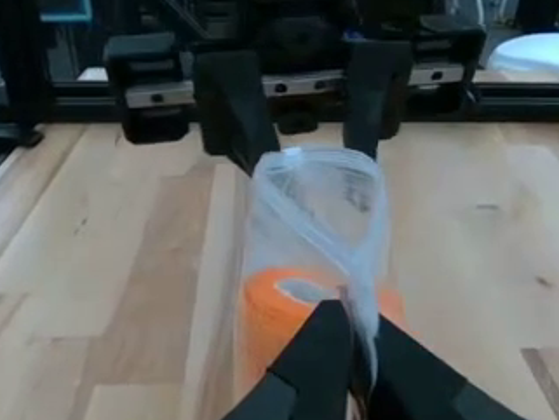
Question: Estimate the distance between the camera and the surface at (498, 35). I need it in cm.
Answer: About 389.3 centimetres

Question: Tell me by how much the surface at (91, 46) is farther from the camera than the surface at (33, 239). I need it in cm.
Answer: About 183.9 centimetres

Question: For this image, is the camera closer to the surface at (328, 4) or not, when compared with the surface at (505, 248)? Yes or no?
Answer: Yes

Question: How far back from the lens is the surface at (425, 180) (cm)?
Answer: About 45.9 centimetres

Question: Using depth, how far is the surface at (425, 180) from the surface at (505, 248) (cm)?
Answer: About 10.3 centimetres

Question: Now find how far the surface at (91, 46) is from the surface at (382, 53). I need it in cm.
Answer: About 219.0 centimetres

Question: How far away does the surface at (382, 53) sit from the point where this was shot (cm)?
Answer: About 25.3 centimetres

